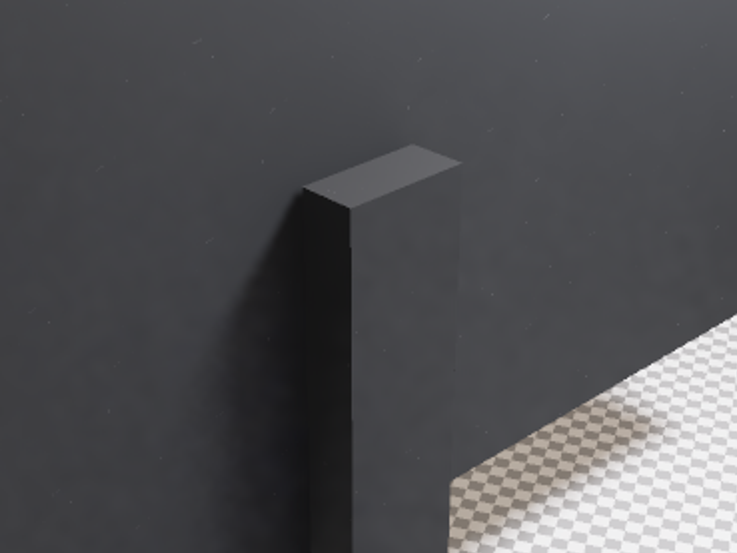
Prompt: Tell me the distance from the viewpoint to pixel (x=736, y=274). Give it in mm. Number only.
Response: 728

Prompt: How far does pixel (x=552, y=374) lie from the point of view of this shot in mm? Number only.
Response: 639

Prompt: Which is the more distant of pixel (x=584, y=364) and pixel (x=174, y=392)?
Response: pixel (x=584, y=364)

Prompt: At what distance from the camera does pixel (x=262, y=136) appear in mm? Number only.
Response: 458

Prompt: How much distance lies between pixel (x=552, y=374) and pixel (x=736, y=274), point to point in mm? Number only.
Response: 146

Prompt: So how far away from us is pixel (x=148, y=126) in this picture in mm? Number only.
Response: 422

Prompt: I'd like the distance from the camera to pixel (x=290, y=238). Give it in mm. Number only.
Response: 485

